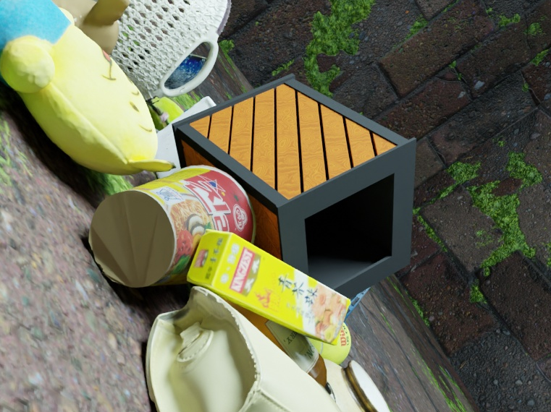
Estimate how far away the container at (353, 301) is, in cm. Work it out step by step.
Opposite edges: (197, 108), (359, 304)
Actual size ≈ 39.6 cm
Size in pixels = √((359 − 197)² + (304 − 108)²) = 254 px
Focal length ≈ 660 px
Distance = focal length × actual size / size in pixels = 660 × 39.6 / 254 = 102.9 cm
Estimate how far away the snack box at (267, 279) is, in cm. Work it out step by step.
Opposite edges: (195, 249), (343, 323)
Actual size ≈ 12.2 cm
Size in pixels = √((343 − 195)² + (323 − 249)²) = 165 px
Distance = focal length × actual size / size in pixels = 660 × 12.2 / 165 = 48.8 cm
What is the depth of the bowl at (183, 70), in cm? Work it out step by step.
Opposite edges: (206, 48), (170, 89)
Actual size ≈ 8.0 cm
Size in pixels = √((206 − 170)² + (89 − 48)²) = 55 px
Distance = focal length × actual size / size in pixels = 660 × 8.0 / 55 = 96.0 cm
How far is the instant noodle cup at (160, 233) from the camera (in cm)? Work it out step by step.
Opposite edges: (93, 257), (249, 198)
Actual size ≈ 12.6 cm
Size in pixels = √((249 − 93)² + (257 − 198)²) = 167 px
Distance = focal length × actual size / size in pixels = 660 × 12.6 / 167 = 49.8 cm
